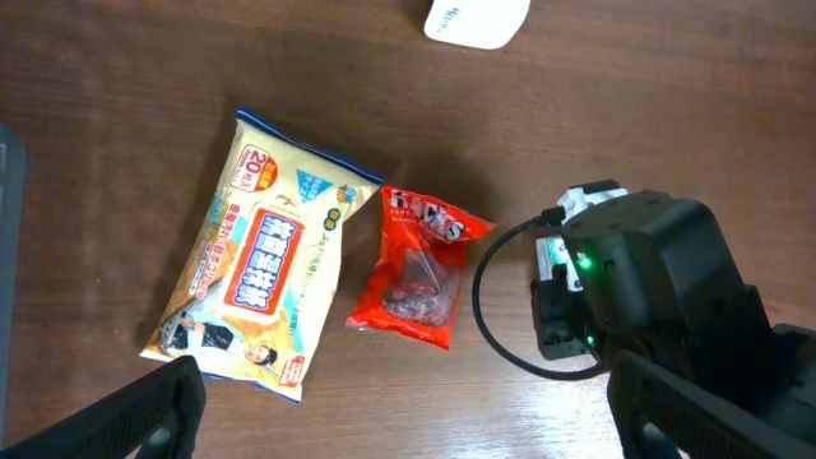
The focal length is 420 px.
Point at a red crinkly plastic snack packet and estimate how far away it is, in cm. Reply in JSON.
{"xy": [409, 301], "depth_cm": 36.1}
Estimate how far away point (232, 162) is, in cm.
34.4
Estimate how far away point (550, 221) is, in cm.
32.5
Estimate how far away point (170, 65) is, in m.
0.36
